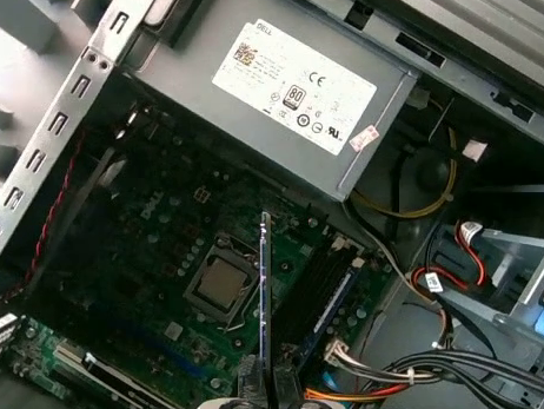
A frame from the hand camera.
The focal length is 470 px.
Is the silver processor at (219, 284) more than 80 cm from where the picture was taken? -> No.
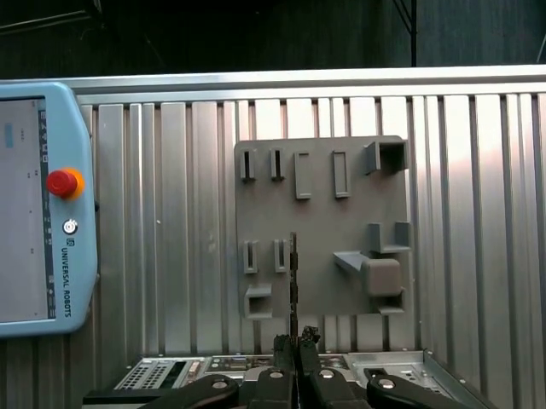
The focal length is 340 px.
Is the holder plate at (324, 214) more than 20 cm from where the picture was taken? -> Yes.
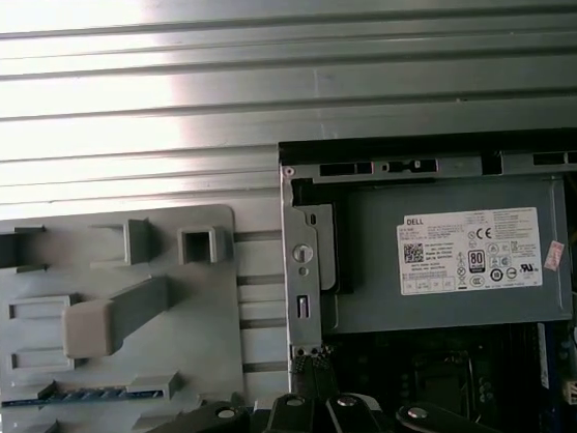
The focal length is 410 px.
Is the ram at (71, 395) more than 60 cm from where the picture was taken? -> No.
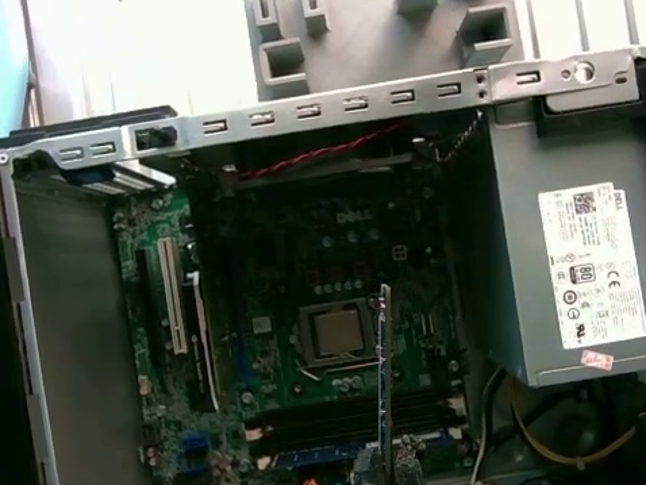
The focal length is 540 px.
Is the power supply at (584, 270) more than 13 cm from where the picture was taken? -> Yes.
